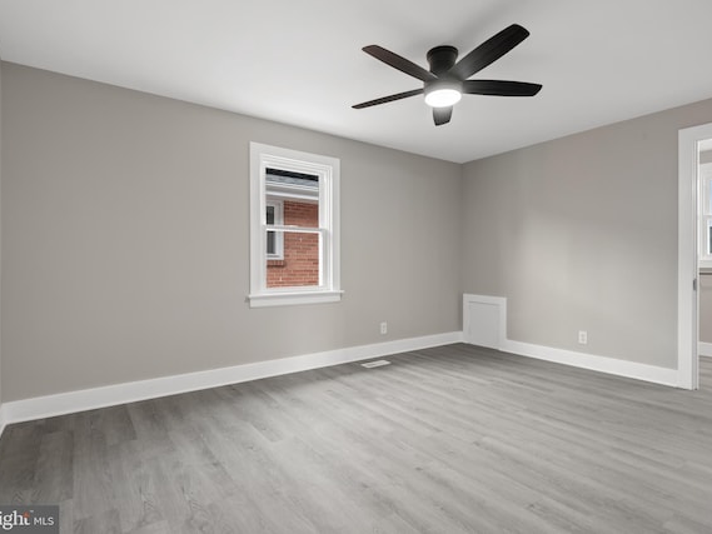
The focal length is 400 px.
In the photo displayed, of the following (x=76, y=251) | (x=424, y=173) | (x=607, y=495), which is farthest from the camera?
(x=424, y=173)

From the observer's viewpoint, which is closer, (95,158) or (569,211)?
(95,158)

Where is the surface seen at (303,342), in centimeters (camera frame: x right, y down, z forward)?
(-55, 80, 422)

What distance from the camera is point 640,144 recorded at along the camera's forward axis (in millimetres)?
3766

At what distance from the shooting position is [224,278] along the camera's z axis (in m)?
3.75

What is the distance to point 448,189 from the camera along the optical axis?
553 cm

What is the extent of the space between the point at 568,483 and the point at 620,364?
249 centimetres

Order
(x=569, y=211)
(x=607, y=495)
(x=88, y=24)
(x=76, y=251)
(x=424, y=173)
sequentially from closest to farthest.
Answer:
1. (x=607, y=495)
2. (x=88, y=24)
3. (x=76, y=251)
4. (x=569, y=211)
5. (x=424, y=173)

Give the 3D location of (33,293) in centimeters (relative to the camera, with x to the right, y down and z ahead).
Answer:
(-233, 19, 296)

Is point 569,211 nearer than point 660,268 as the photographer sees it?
No

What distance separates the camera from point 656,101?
3.41 metres

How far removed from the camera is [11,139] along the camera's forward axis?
2.90 m

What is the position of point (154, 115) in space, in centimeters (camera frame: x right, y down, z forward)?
(-169, -128, 341)

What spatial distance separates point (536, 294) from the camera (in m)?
4.69

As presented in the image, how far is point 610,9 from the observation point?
2.18 meters

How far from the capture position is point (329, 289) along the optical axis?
4.47m

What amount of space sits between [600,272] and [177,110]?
4419mm

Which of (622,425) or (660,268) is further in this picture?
(660,268)

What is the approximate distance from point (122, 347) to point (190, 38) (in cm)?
237

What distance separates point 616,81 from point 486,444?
292 cm

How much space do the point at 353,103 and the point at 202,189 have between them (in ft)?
5.14

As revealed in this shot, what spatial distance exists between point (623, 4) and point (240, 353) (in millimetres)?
3850

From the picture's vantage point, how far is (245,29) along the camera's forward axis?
8.06 feet
